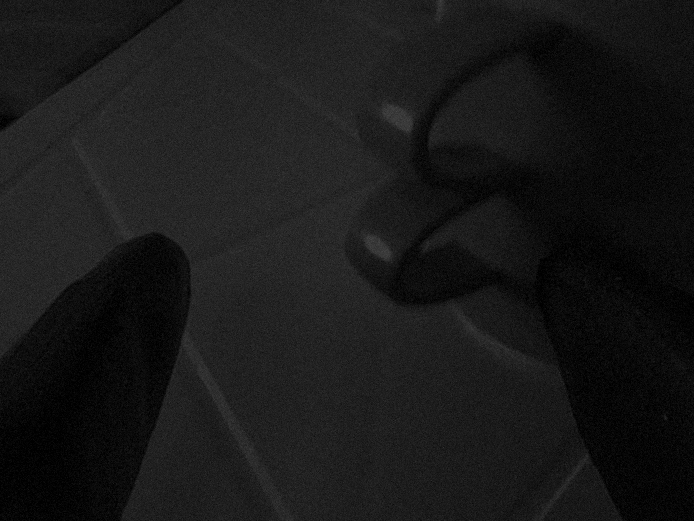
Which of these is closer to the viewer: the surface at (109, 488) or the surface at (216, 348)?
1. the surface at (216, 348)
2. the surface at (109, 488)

2. the surface at (109, 488)

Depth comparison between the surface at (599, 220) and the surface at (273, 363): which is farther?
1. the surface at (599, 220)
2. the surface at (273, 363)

2. the surface at (273, 363)

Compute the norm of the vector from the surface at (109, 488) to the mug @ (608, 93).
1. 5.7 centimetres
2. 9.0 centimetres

2. 9.0 centimetres

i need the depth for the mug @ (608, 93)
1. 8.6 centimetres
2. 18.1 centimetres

1. 8.6 centimetres

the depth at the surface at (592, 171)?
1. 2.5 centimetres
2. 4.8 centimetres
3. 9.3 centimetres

3. 9.3 centimetres

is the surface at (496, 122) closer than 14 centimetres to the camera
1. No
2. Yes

2. Yes

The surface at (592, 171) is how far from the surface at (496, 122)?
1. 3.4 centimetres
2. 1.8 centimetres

2. 1.8 centimetres

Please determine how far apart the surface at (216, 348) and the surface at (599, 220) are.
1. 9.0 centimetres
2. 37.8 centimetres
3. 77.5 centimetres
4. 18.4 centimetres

1. 9.0 centimetres

